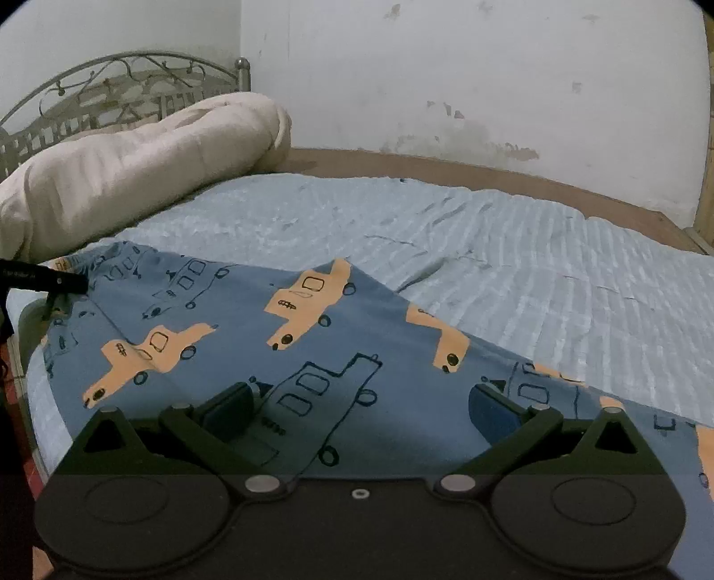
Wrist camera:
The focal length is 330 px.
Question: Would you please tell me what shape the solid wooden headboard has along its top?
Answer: The headboard is actually open metalwork rather than solid wood, and its top is curved.

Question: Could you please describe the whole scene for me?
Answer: A dark blue cloth printed with vehicles lies across a bed with a pale, crinkled cover. A thick cream roll of bedding rests near the headboard, and the white wall behind has peeling patches. Parts of a dark gripper can be seen along the bottom edge.

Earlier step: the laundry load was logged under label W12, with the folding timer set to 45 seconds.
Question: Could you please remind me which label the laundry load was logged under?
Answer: Label W12.

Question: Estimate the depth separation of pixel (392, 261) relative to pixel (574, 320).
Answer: 9.2 cm

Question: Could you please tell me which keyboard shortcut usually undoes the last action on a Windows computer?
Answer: Ctrl+Z.

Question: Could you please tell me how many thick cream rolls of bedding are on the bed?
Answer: There is one thick cream roll of bedding.

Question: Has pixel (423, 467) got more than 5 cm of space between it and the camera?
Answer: yes

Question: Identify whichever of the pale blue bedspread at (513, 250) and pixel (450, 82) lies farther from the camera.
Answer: pixel (450, 82)

